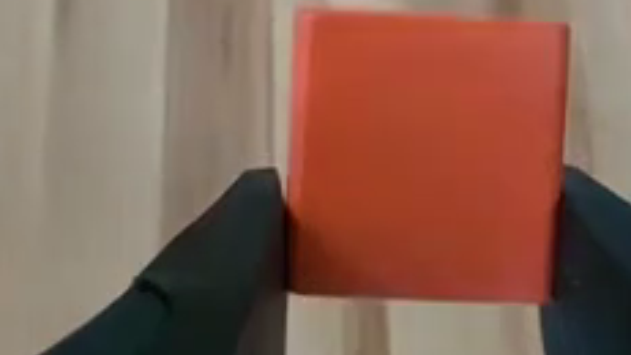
1. Jaw opening for the red-orange cube seen at [430, 94]?
around 2.9 centimeters
2. please estimate depth for the red-orange cube seen at [430, 94]
around 9.6 centimeters
